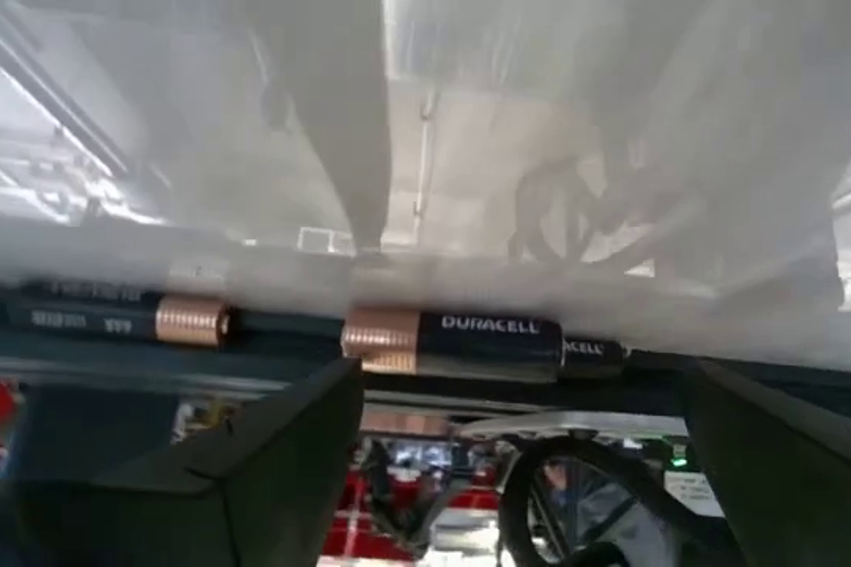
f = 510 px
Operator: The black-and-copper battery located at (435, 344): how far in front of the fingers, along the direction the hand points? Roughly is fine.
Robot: 0.01m.
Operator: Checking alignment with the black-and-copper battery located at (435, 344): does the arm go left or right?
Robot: Left.
